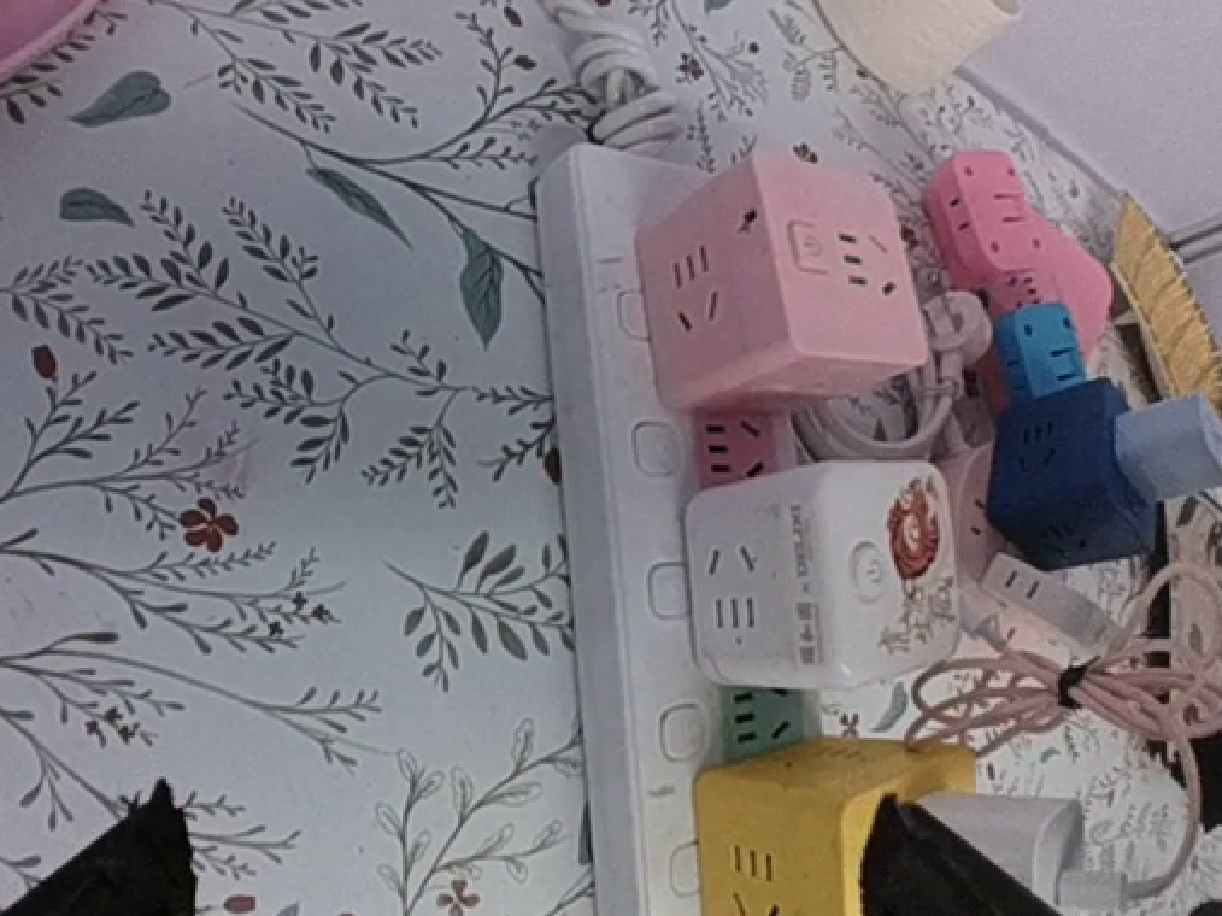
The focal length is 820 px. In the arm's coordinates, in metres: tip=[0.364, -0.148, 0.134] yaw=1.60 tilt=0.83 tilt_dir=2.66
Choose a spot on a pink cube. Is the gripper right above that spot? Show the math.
Pink cube: pixel (777, 283)
Going straight down, the gripper lands at: (302, 744)
Error right in the image ≈ 0.092 m
Error up in the image ≈ 0.114 m
Image right, in the arm's axes = (cos(yaw), sin(yaw)) = (cos(1.60), sin(1.60)) = (-0.029, 1.000)
Image up, in the arm's axes = (-sin(yaw), cos(yaw)) = (-1.000, -0.029)
Move = error right × image right + error up × image up = 0.092 × (-0.029, 1.000) + 0.114 × (-1.000, -0.029) = (-0.117, 0.089) m
Target = tip + move = (0.364, -0.148) + (-0.117, 0.089) = (0.247, -0.059) m
Distance to move = √((-0.117)² + 0.089²) = 0.147 m
Lined up (within 0.02 m)? 0.147 ≥ 0.02, so no
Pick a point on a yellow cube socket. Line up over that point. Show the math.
Yellow cube socket: pixel (786, 815)
Going straight down, the gripper lands at: (302, 744)
Error right in the image ≈ 0.105 m
Error up in the image ≈ -0.019 m
Image right, in the arm's axes = (cos(yaw), sin(yaw)) = (cos(1.60), sin(1.60)) = (-0.029, 1.000)
Image up, in the arm's axes = (-sin(yaw), cos(yaw)) = (-1.000, -0.029)
Move = error right × image right + error up × image up = 0.105 × (-0.029, 1.000) + (-0.019) × (-1.000, -0.029) = (0.016, 0.106) m
Target = tip + move = (0.364, -0.148) + (0.016, 0.106) = (0.380, -0.042) m
Distance to move = √(0.016² + 0.106²) = 0.107 m
Lined up to begin with (within 0.02 m)? 0.107 ≥ 0.02, so no
